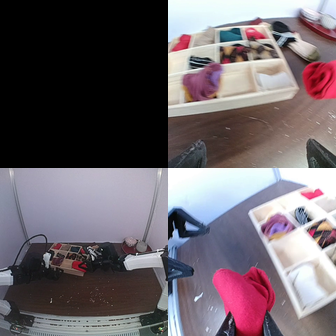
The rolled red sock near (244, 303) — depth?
Roughly 2.9in.
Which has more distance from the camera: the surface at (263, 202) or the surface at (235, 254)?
The surface at (263, 202).
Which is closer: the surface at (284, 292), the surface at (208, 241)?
The surface at (284, 292).
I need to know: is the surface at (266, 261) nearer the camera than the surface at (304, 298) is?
No.
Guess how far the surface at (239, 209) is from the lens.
Roughly 21.1in.
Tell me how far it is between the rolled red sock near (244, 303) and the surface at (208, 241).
Roughly 17.2in.
